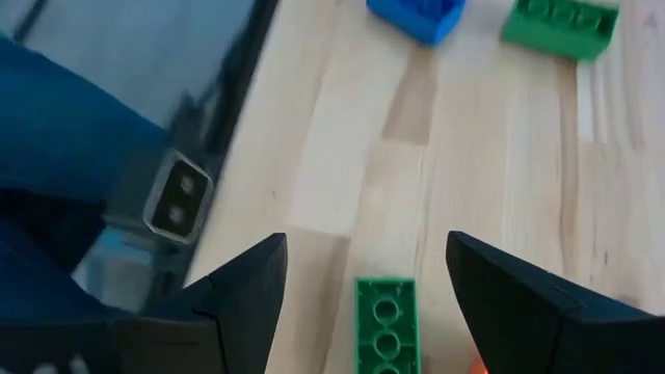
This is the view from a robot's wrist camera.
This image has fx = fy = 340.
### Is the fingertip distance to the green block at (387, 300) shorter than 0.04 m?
no

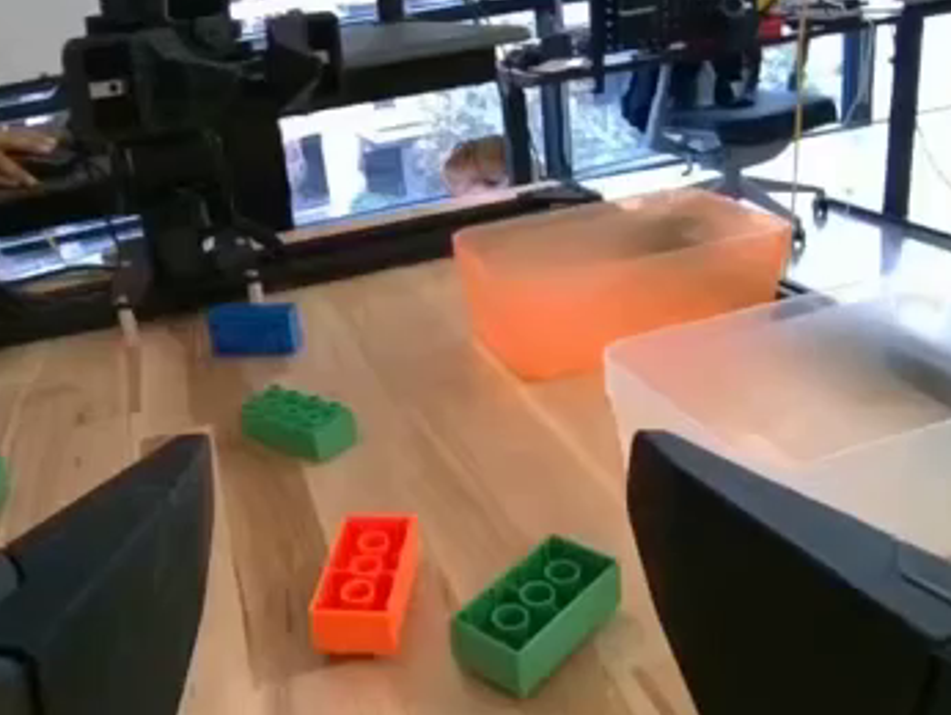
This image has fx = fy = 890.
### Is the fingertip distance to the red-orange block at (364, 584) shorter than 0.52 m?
yes

